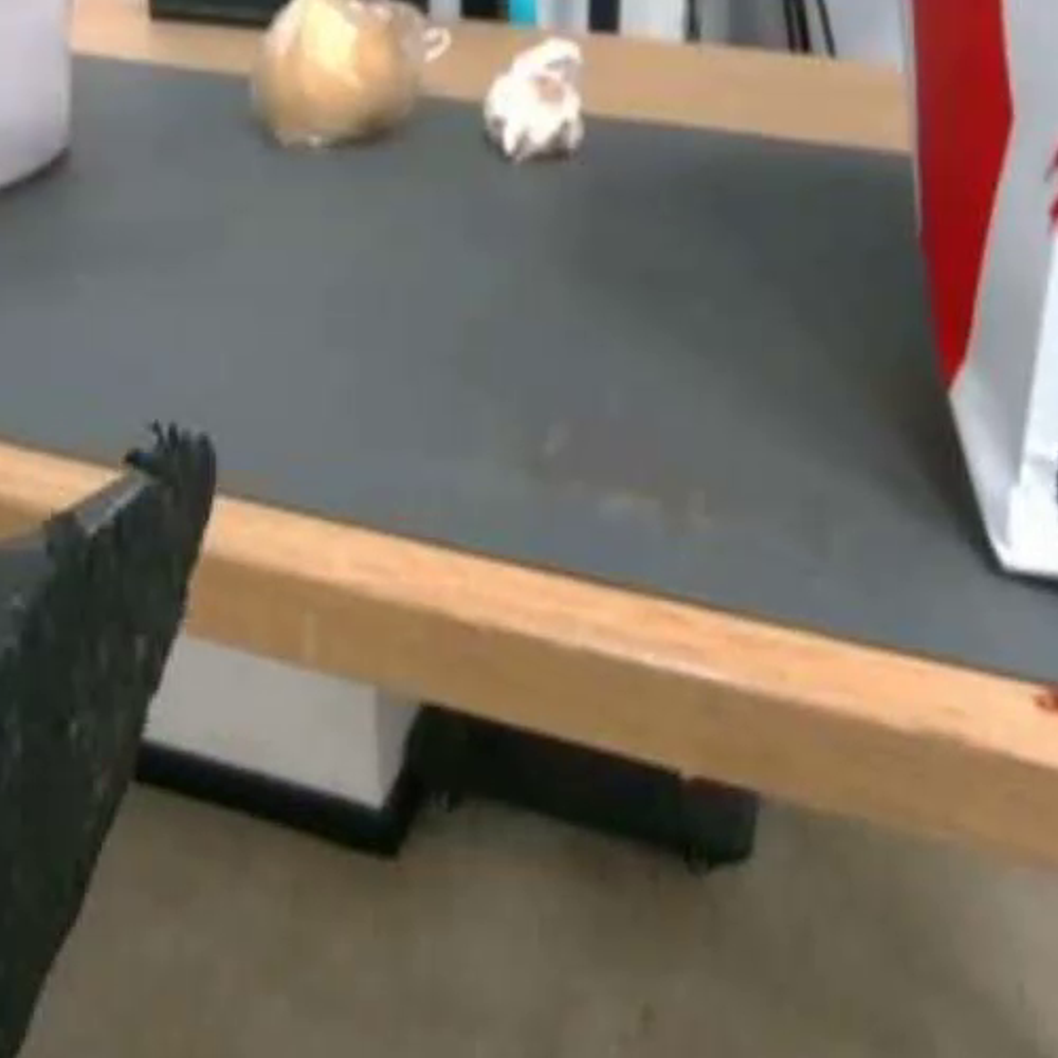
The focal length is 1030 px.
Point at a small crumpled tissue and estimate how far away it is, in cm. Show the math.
Location: (534, 106)
Opposite edges: (482, 101), (582, 98)
Apparent size = sqrt((582 - 482)^2 + (101 - 98)^2) = 100 px
Real size: about 5.4 cm
Depth = focal length * real size / apparent size = 1030 * 5.4 / 100 = 55.6 cm
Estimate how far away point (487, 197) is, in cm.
51.5
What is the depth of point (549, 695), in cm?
26.7
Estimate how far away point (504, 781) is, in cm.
133.3
